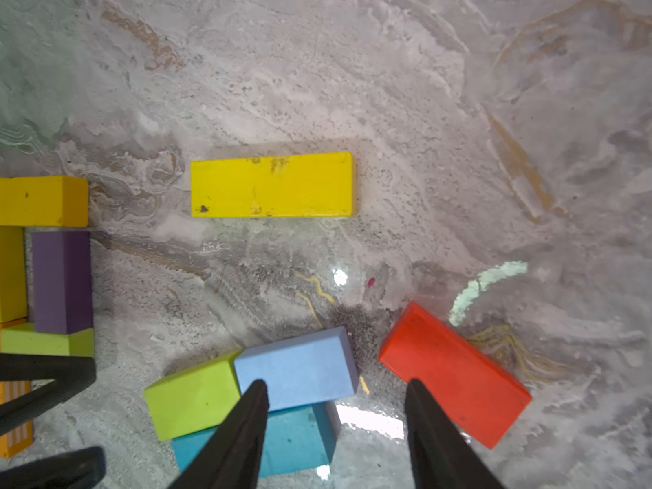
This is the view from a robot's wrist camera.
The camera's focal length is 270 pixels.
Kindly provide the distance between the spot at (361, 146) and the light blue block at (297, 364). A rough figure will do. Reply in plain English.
Measured in 3D, the distance from the spot at (361, 146) to the light blue block at (297, 364) is 0.11 m.
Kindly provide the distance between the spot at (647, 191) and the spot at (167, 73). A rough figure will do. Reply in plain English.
Measured in 3D, the distance from the spot at (647, 191) to the spot at (167, 73) is 0.25 m.
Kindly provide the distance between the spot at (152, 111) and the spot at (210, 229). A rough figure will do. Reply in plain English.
Measured in 3D, the distance from the spot at (152, 111) to the spot at (210, 229) is 0.08 m.
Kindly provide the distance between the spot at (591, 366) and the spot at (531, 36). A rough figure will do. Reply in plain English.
Measured in 3D, the distance from the spot at (591, 366) to the spot at (531, 36) is 0.14 m.
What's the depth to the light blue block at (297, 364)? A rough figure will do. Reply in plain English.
Measured from the camera, the light blue block at (297, 364) is 0.14 m away.
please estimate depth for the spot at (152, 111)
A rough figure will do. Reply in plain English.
Looking through the camera, the spot at (152, 111) is about 0.17 m away.
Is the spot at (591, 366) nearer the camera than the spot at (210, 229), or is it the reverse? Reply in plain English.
In the depth comparison of the spot at (591, 366) and the spot at (210, 229), the closer one is the spot at (591, 366).
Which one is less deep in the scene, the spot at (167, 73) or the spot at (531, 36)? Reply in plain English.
In the comparison between the spot at (167, 73) and the spot at (531, 36), the closer to the camera is the spot at (531, 36).
